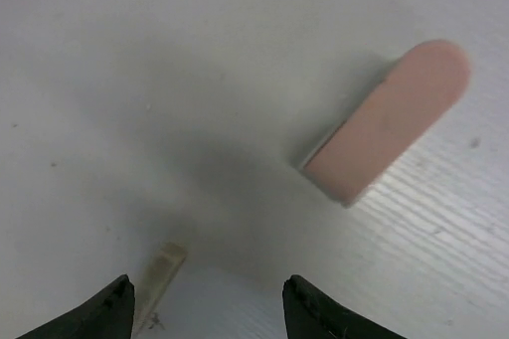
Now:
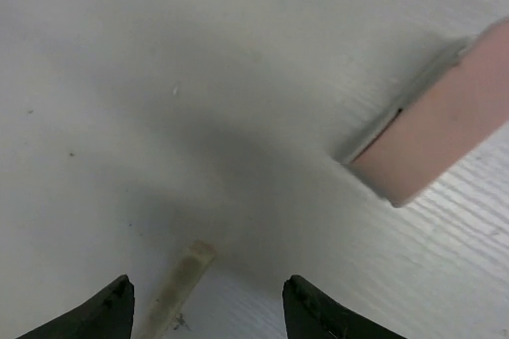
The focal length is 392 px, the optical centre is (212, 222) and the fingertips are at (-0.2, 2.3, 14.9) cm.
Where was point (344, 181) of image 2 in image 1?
[299, 185]
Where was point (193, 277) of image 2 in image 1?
[165, 277]
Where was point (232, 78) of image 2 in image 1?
[201, 94]
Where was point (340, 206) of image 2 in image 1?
[298, 208]
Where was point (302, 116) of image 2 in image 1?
[261, 127]
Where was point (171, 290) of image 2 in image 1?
[145, 290]
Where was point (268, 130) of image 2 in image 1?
[232, 140]
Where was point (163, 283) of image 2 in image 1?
[138, 284]
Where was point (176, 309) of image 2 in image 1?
[150, 308]
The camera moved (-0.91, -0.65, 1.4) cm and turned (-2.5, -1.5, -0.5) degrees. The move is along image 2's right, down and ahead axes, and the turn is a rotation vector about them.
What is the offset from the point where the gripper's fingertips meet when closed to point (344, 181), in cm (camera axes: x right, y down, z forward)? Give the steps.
Match in image 1: (299, 185)
Lens distortion: small
With the camera's turn undone = (299, 185) rotated by (2.5, 1.5, 0.5) degrees = (311, 168)
Shift in x = 311 - 344 = -33 px
Pixels from centre = 311 - 212 = 99 px
Depth = (focal length * move right - pixels from centre * move ahead) / shift = (392 * (-0.91) - 99 * 1.4) / (-33) = (-356.72 - 138.6) / (-33) = -495.32 / (-33) = 15.0 cm
Right of the camera = (x - centre x) * depth / focal length = (344 - 212) * 15.0 / 392 = 5.1 cm
Down from the camera = (y - centre y) * depth / focal length = (181 - 222) * 15.0 / 392 = -1.6 cm
Offset = (right, down, depth) - fingertips = (5.1, -1.6, 15.0) - (-0.2, 2.3, 14.9) = (5.3, -3.9, 0.1) cm
Would the fingertips close on that exact spot? no
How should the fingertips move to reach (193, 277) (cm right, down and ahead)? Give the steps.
Match in image 1: (165, 277)
Lens distortion: small
With the camera's turn undone = (165, 277) rotated by (2.5, 1.5, 0.5) degrees = (175, 259)
Shift in x = 175 - 193 = -18 px
Pixels from centre = 175 - 212 = -37 px
Depth = (focal length * move right - pixels from centre * move ahead) / shift = (392 * (-0.91) - (-37) * 1.4) / (-18) = (-356.72 - (-51.8)) / (-18) = -304.92 / (-18) = 16.9 cm
Right of the camera = (x - centre x) * depth / focal length = (193 - 212) * 16.9 / 392 = -0.8 cm
Down from the camera = (y - centre y) * depth / focal length = (277 - 222) * 16.9 / 392 = 2.4 cm
Offset = (right, down, depth) - fingertips = (-0.8, 2.4, 16.9) - (-0.2, 2.3, 14.9) = (-0.6, 0.1, 2.0) cm
Would the fingertips close on that exact spot? maybe
